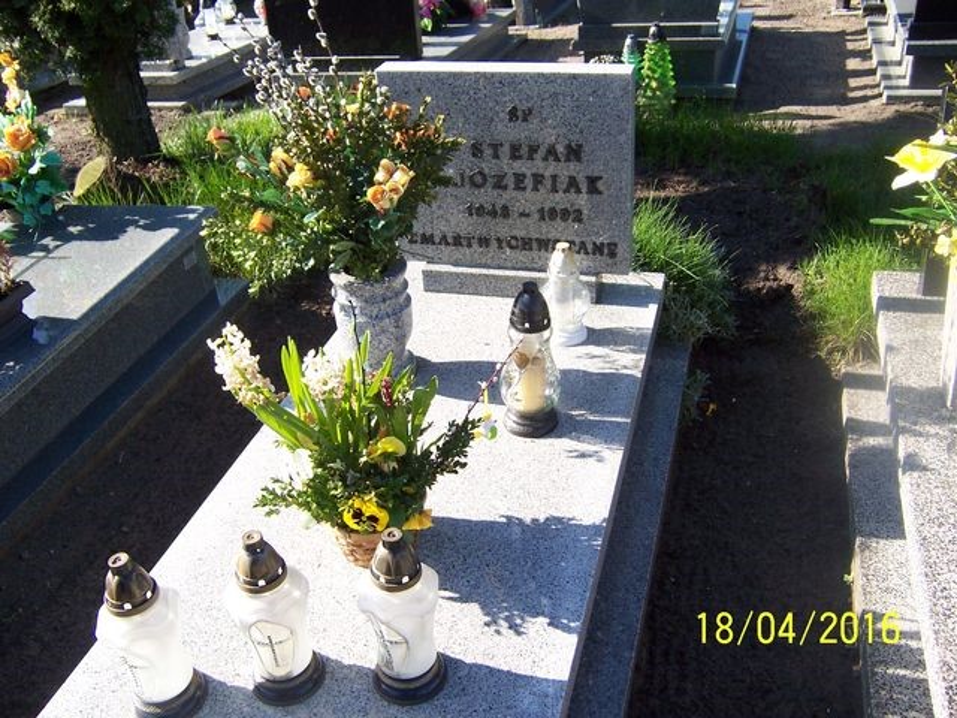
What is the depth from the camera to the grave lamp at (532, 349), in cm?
185.1
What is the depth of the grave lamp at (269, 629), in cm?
134.2
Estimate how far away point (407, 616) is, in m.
1.269
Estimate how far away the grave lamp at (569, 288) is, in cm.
215.4
